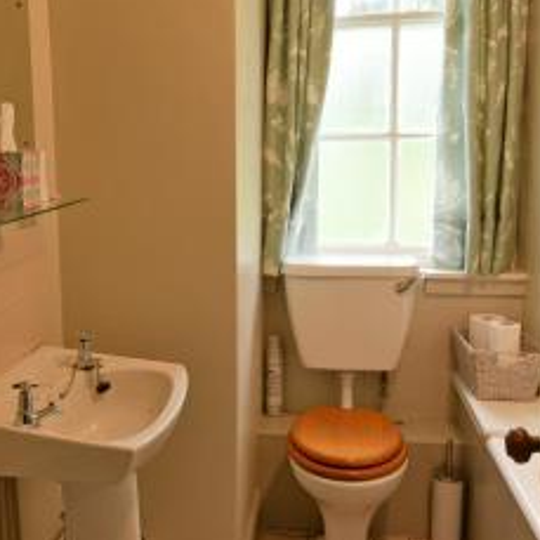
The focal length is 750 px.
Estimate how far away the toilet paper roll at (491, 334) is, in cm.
245.9
